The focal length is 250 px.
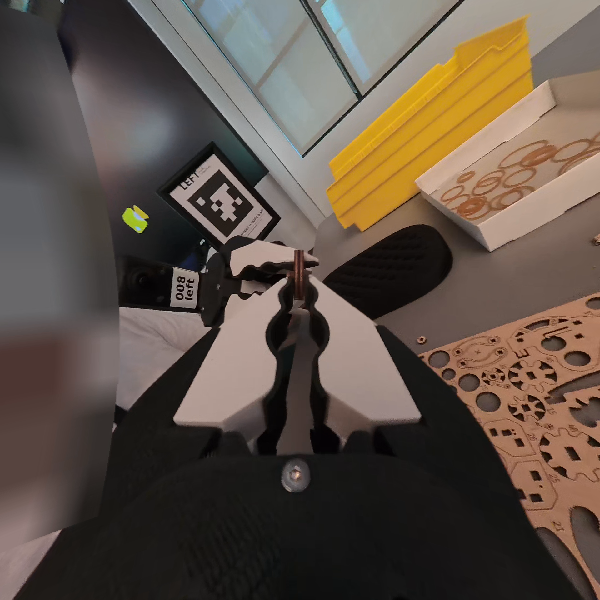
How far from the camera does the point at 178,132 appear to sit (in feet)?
4.099

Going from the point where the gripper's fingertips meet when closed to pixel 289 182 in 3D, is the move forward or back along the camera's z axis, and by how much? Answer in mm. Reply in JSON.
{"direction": "forward", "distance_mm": 2495}

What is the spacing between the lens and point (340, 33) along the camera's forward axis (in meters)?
2.064

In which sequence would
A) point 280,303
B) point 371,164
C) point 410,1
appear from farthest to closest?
point 410,1 → point 371,164 → point 280,303

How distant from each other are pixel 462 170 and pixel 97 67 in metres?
1.620

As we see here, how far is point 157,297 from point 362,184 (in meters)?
0.338

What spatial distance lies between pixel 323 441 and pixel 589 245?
0.255 m

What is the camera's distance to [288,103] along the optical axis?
2395 millimetres

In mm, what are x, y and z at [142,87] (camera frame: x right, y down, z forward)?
(-725, -973, 1155)

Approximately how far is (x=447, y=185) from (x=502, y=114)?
93 mm

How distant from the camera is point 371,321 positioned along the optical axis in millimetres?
98

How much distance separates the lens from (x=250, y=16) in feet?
6.816

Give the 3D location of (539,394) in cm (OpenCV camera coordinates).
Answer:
(13.7, 5.4, 14.4)

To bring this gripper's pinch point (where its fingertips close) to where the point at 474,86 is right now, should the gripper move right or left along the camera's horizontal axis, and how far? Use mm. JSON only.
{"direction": "right", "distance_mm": 220}

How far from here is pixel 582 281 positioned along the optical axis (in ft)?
0.555

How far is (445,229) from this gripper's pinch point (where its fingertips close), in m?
0.244

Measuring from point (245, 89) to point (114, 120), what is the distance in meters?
1.542

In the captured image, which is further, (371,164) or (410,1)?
(410,1)

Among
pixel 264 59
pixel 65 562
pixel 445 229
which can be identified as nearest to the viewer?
pixel 65 562

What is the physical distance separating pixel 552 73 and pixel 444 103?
196 mm

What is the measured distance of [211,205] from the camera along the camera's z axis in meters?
0.780

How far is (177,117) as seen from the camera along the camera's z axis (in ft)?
3.969

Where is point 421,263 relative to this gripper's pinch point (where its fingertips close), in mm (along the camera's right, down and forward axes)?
(129, -25, 111)

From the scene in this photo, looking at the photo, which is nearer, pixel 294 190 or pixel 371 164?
pixel 371 164

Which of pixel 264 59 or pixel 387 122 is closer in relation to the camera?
pixel 387 122

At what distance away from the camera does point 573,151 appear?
0.245 metres

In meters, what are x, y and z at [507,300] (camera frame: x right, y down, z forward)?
(0.162, 0.000, 0.196)
